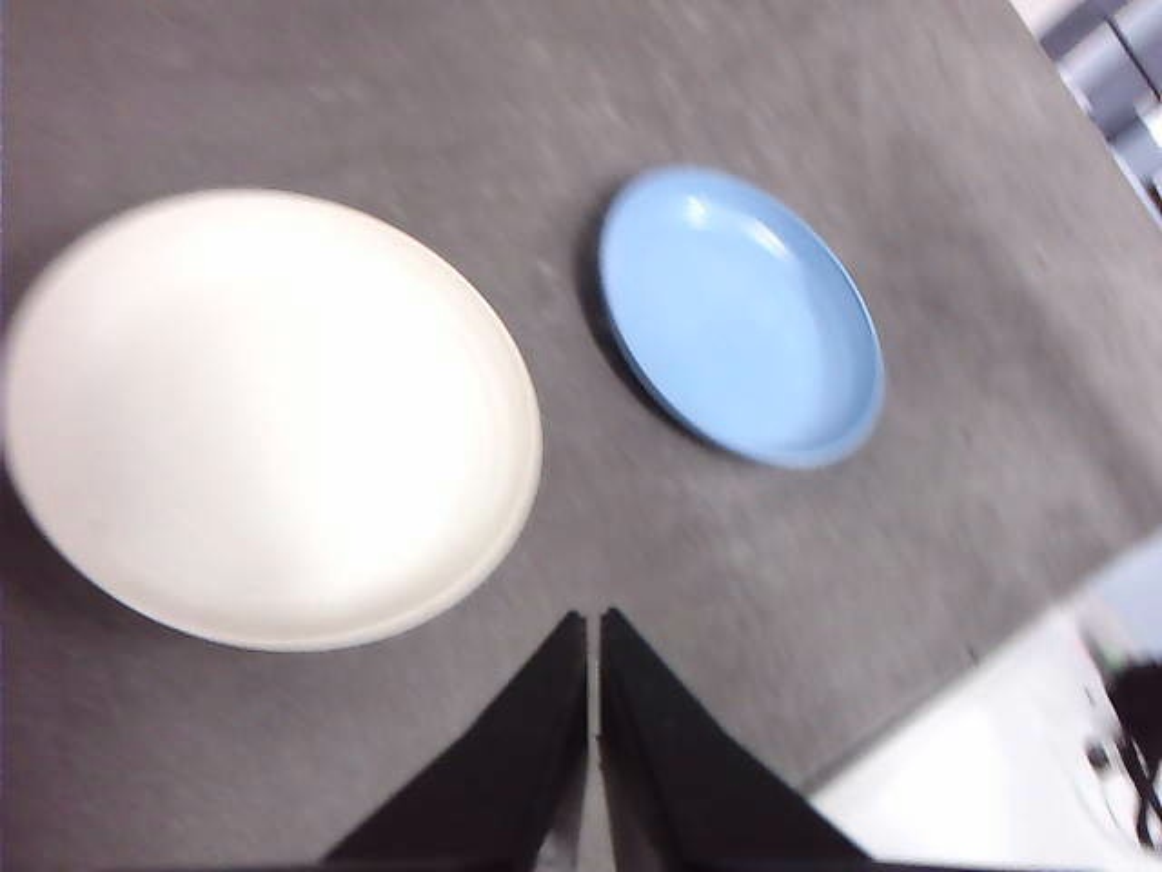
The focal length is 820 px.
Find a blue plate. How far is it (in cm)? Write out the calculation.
Location: (743, 315)
Opposite edges: (613, 196), (861, 444)
Size in the image = √((861 − 613)² + (444 − 196)²) = 351 px
Actual size ≈ 20.8 cm
Distance = focal length × actual size ÷ size in the image = 820 × 20.8 ÷ 351 = 48.6 cm
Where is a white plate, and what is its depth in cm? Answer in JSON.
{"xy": [269, 418], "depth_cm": 34.5}
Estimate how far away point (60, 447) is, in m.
0.294
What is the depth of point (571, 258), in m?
0.469
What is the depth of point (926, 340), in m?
0.606
